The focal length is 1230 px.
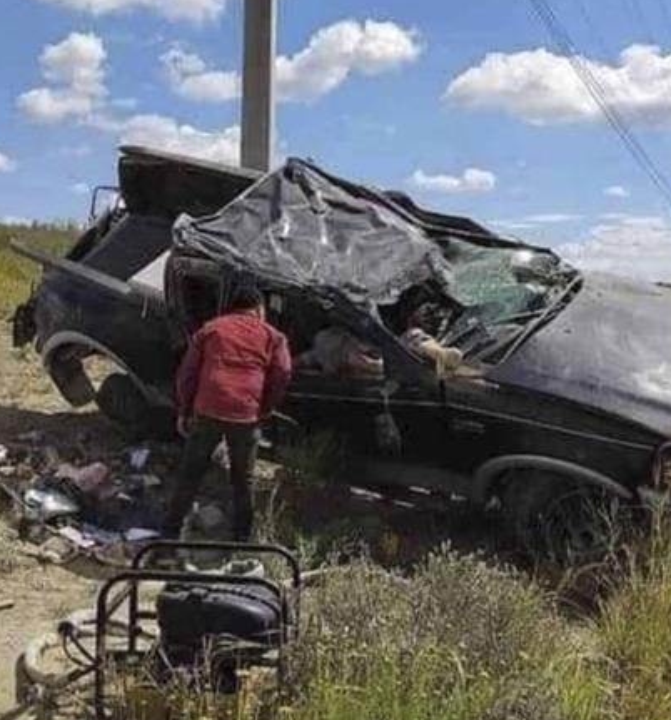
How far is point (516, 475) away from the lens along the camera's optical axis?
7.17m

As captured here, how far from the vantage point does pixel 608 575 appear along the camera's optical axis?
6.32 meters

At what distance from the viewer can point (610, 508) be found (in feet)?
22.0

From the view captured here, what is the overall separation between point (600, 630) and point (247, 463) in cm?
291

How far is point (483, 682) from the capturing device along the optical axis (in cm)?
406

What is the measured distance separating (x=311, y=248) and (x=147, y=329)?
1.49 metres

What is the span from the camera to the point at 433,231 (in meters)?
9.10

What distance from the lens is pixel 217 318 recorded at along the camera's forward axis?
7.85 m

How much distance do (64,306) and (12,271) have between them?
13.8m

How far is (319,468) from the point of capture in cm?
796

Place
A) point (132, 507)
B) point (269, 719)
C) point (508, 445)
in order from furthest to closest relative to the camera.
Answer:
point (132, 507), point (508, 445), point (269, 719)

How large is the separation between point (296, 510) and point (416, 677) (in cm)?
422

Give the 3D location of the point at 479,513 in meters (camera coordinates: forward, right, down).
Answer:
(7.98, 0.93, 0.99)

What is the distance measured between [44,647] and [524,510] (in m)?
2.88

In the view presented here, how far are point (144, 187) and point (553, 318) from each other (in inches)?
157

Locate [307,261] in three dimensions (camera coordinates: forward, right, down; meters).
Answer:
(8.17, -0.18, -0.65)

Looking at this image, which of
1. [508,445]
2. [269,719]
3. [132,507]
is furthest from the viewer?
[132,507]

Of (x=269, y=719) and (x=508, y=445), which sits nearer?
(x=269, y=719)

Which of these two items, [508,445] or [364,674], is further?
[508,445]

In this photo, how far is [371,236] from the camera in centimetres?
855

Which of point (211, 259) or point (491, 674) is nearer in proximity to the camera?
point (491, 674)

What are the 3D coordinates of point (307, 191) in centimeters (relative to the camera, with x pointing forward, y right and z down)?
(889, -20, -122)

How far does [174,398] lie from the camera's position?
8945 millimetres
